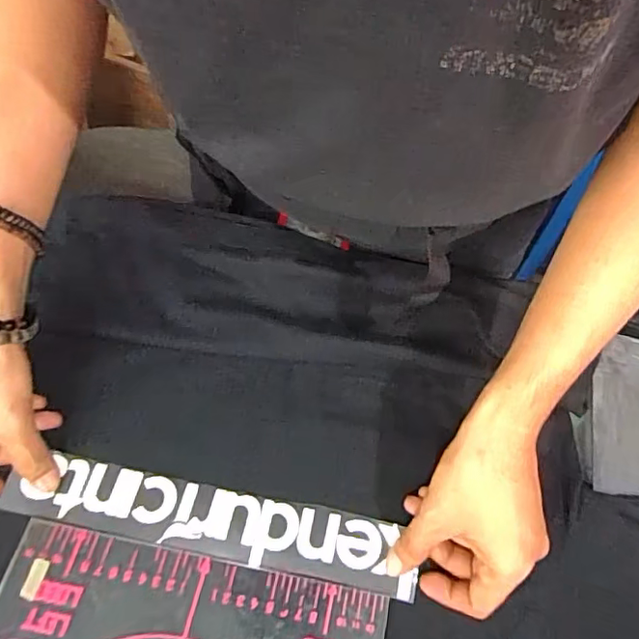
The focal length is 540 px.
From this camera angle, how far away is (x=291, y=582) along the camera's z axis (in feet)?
1.282

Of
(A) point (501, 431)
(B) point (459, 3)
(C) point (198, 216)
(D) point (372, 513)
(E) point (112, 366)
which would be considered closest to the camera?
(B) point (459, 3)

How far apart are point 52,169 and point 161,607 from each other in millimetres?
307

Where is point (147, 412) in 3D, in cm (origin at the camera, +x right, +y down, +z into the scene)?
(-13.5, 7.2, 44.4)

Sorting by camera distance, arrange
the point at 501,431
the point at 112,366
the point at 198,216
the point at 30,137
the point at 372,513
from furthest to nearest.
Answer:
the point at 198,216 → the point at 112,366 → the point at 372,513 → the point at 30,137 → the point at 501,431

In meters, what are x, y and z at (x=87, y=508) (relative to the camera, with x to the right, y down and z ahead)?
(-0.166, 0.135, 0.414)

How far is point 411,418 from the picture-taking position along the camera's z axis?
43.3cm

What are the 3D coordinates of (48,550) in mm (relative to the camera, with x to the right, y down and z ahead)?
(-186, 159, 400)

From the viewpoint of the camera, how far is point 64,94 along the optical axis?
37.4 cm

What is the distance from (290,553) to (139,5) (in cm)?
35.2

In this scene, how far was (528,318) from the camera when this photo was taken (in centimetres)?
34.7

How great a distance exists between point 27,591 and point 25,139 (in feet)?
0.986

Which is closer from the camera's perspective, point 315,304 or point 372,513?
point 372,513

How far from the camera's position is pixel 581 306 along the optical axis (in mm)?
312

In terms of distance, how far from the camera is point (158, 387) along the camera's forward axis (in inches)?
17.78

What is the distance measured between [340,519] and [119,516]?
160 millimetres

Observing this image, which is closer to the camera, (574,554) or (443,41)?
(443,41)

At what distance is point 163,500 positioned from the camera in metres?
0.415

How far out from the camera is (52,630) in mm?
380

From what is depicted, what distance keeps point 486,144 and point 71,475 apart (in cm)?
37.3

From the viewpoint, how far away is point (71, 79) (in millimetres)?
375

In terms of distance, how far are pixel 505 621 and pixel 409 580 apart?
7.1 cm

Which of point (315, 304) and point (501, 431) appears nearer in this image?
point (501, 431)
